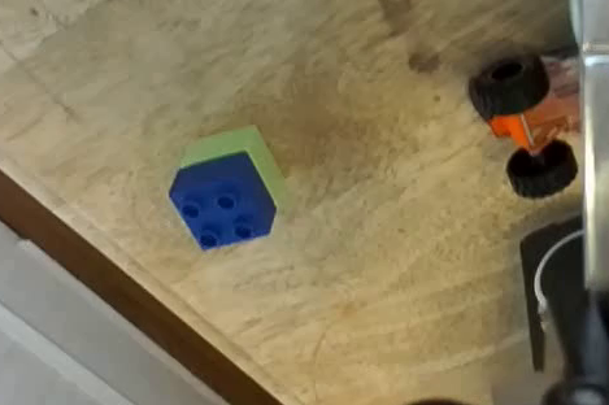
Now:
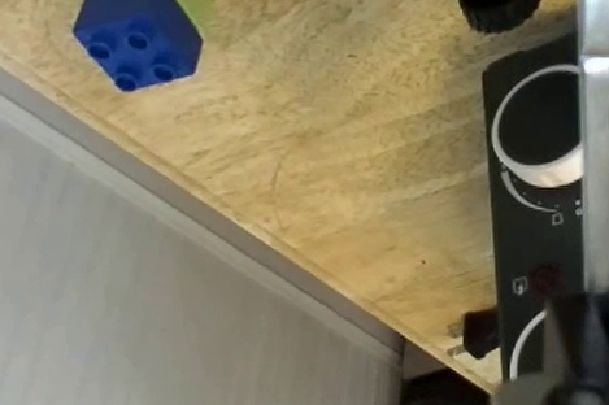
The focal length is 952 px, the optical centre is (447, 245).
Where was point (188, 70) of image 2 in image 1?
[264, 230]
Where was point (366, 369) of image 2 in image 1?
out of view
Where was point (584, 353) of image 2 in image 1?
on the gripper
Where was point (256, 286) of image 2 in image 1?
out of view
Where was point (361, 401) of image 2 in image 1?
out of view
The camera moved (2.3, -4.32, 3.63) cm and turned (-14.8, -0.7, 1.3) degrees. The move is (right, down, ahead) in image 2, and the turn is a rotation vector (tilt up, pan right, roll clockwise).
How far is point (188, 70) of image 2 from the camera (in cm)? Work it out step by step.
Same point in image 1: (264, 230)
Lens distortion: small
Without the rotation = (264, 230) rotated by (14.8, 0.7, -1.3) degrees = (266, -18)
Shift in y = -18 − 70 = -88 px
Pixels from centre = -18 − 245 = -263 px
Depth = (focal length × move down − pixels from centre × move ahead) ÷ shift = (952 × (-4.32) − (-263) × 3.63) ÷ (-88) = (-4112.64 − (-954.69)) ÷ (-88) = -3157.95 ÷ (-88) = 35.9 cm
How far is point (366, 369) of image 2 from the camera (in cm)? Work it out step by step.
Same point in image 1: out of view, so can't triangulate
Depth by eye ≈ 242.4 cm
